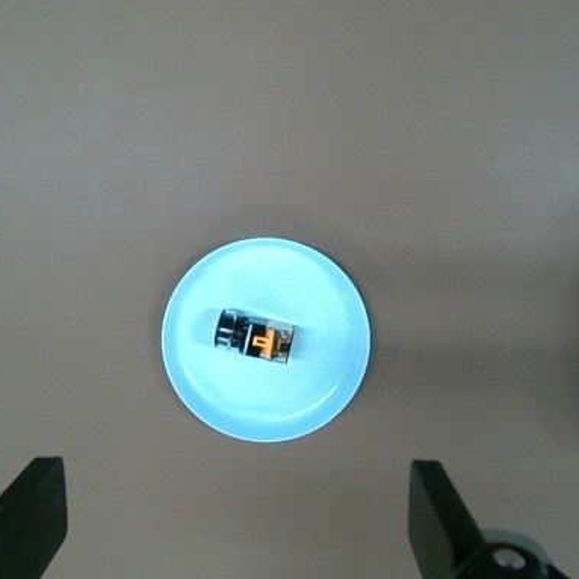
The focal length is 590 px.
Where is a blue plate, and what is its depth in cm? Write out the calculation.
Location: (254, 399)
Opposite edges: (162, 340), (369, 340)
Size in pixels = 369 − 162 = 207 px
Actual size ≈ 18.6 cm
Depth = focal length × actual size ÷ size in pixels = 590 × 18.6 ÷ 207 = 53.0 cm
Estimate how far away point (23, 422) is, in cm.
55.5
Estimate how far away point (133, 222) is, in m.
0.532
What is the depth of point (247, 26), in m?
0.511
